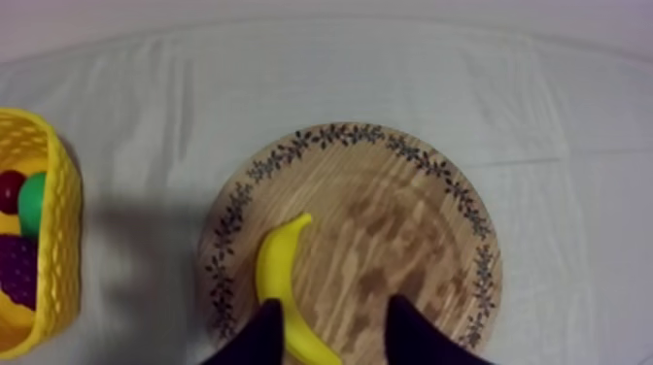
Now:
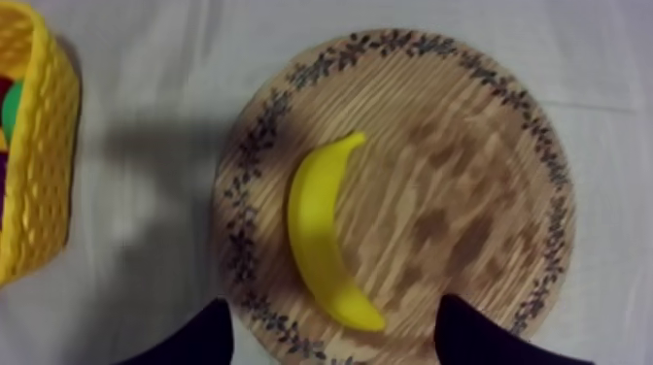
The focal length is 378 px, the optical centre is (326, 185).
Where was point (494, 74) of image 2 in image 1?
[417, 150]
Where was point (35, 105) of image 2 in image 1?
[54, 202]
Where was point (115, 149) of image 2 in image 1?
[113, 234]
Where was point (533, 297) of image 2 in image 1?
[470, 331]
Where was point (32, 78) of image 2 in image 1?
[51, 180]
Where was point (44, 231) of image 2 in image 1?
[65, 303]
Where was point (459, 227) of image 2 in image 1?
[396, 280]
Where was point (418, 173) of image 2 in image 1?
[358, 241]
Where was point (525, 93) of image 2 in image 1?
[446, 162]
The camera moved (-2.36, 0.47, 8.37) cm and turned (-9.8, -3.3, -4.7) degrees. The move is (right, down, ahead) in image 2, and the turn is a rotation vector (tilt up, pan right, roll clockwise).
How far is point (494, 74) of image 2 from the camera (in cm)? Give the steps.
Same point in image 1: (417, 150)
Lens distortion: too large to triangulate
Depth by eye ≈ 31.0 cm
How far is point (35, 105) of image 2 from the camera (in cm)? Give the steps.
Same point in image 1: (54, 202)
Lens distortion: too large to triangulate
Depth by eye ≈ 20.4 cm
